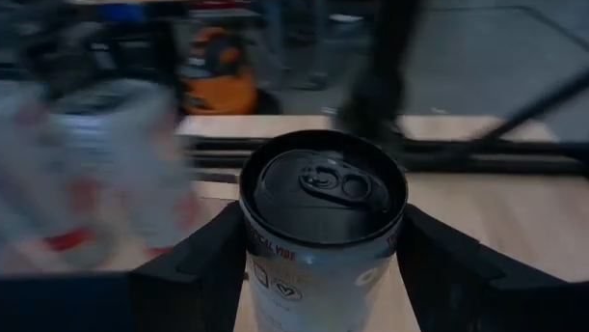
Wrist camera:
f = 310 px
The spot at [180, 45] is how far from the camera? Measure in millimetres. 3022 millimetres from the camera.
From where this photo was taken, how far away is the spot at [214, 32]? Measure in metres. Roughly 2.090 metres.
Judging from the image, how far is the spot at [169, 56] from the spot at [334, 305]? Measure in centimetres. I'd say 303.1 centimetres.
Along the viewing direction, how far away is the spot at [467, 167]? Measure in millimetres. Somewhere near 522 millimetres.
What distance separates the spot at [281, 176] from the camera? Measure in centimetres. 10.4 centimetres.
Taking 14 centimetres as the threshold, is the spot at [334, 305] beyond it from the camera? No.
